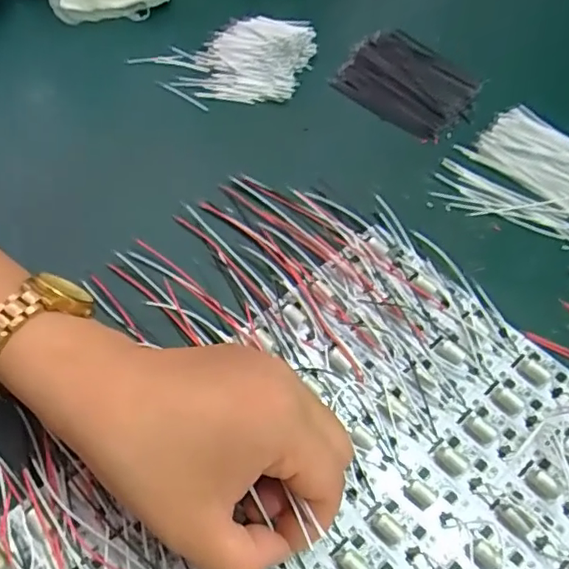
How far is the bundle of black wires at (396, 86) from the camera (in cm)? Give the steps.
Edges: (354, 47), (467, 120)
True size ≈ 9.1 cm
Apparent size = √((467 − 354)² + (120 − 47)²) = 135 px
Focal length ≈ 560 px
Distance from the camera = focal length × true size ÷ apparent size = 560 × 9.1 ÷ 135 = 37.7 cm
